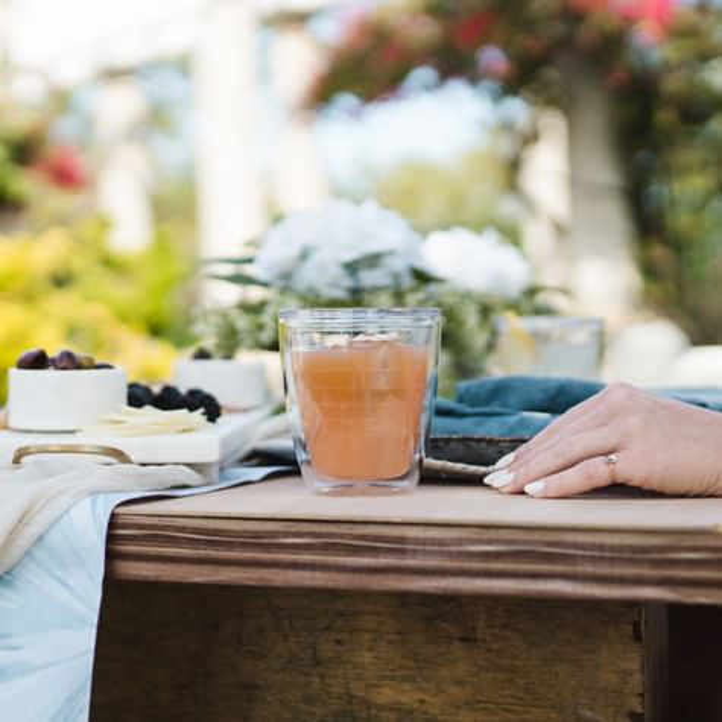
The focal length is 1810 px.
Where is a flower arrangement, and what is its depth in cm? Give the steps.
Location: (377, 278)
Opposite edges: (213, 272), (535, 291)
Apparent span = sqrt((535 - 213)^2 + (291 - 272)^2) = 323 px
Real span ≈ 29.3 cm
Distance from the camera = focal length * real span / apparent span = 1810 * 29.3 / 323 = 164.2 cm
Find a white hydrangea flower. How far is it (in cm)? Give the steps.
Location: (339, 250)
Opposite edges: (256, 257), (420, 243)
Apparent span = sqrt((420 - 256)^2 + (257 - 243)^2) = 165 px
Real span ≈ 14.5 cm
Distance from the camera = focal length * real span / apparent span = 1810 * 14.5 / 165 = 159.1 cm
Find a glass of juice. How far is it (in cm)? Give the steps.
Location: (359, 394)
Opposite edges: (359, 309), (359, 491)
Apparent span = 491 - 309 = 182 px
Real span ≈ 10.6 cm
Distance from the camera = focal length * real span / apparent span = 1810 * 10.6 / 182 = 105.4 cm
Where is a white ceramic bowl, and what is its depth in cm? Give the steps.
Location: (63, 397)
Opposite edges: (8, 405), (126, 389)
Apparent span = sqrt((126 - 8)^2 + (405 - 389)^2) = 119 px
Real span ≈ 7.5 cm
Distance from the camera = focal length * real span / apparent span = 1810 * 7.5 / 119 = 114.1 cm
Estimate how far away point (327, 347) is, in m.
1.05
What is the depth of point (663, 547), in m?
0.93
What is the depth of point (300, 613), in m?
1.09
